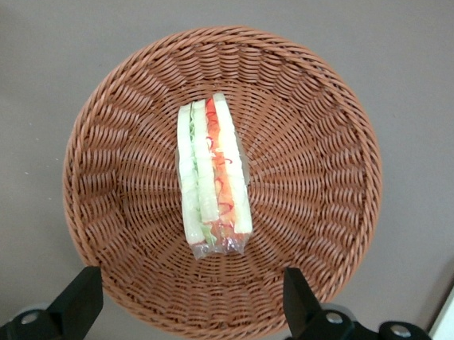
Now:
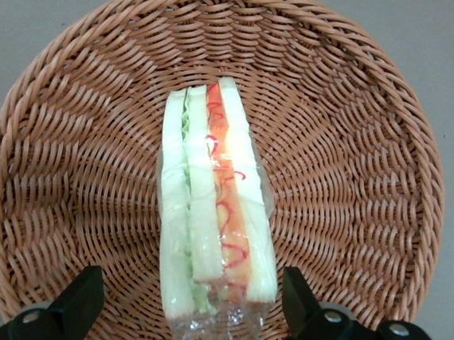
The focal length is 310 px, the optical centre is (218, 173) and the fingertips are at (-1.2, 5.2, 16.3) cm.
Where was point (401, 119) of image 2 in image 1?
[344, 110]
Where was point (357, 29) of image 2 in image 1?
[306, 51]
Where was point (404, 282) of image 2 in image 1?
[358, 226]
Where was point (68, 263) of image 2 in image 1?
[121, 233]
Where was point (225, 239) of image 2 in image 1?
[220, 199]
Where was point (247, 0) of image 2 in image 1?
[226, 40]
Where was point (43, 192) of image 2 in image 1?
[101, 185]
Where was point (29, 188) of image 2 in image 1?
[92, 182]
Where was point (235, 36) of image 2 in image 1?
[222, 62]
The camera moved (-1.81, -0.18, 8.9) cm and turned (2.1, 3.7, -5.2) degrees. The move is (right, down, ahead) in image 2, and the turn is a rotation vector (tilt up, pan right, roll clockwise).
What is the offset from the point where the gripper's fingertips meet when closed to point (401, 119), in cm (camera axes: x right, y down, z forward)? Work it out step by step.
Same point in image 1: (344, 110)
Lens distortion: small
With the camera's turn undone = (344, 110) rotated by (-2.1, -3.7, 5.2) degrees = (325, 134)
Disparity in x = 325 - 401 = -76 px
Pixels from centre = 325 - 218 = 107 px
Depth = (focal length * move right - pixels from centre * move ahead) / disparity = (310 * (-1.81) - 107 * 8.9) / (-76) = (-561.1 - 952.3) / (-76) = -1513.4 / (-76) = 19.9 cm
Right of the camera ≈ 11.9 cm
Down from the camera ≈ -3.6 cm
From the fingertips = (right, down, depth) - fingertips = (11.9, -3.6, 19.9) - (-1.2, 5.2, 16.3) = (13.1, -8.8, 3.6) cm
Would the fingertips close on that exact spot? no
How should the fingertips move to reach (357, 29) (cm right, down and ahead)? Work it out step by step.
Same point in image 1: (306, 51)
Lens distortion: small
With the camera's turn undone = (306, 51) rotated by (-2.1, -3.7, 5.2) degrees = (294, 73)
Disparity in x = 294 - 357 = -63 px
Pixels from centre = 294 - 218 = 76 px
Depth = (focal length * move right - pixels from centre * move ahead) / disparity = (310 * (-1.81) - 76 * 8.9) / (-63) = (-561.1 - 676.4) / (-63) = -1237.5 / (-63) = 19.6 cm
Right of the camera = (x - centre x) * depth / focal length = (357 - 218) * 19.6 / 310 = 8.8 cm
Down from the camera = (y - centre y) * depth / focal length = (29 - 173) * 19.6 / 310 = -9.1 cm
From the fingertips = (right, down, depth) - fingertips = (8.8, -9.1, 19.6) - (-1.2, 5.2, 16.3) = (10.0, -14.3, 3.3) cm
Would the fingertips close on that exact spot? no
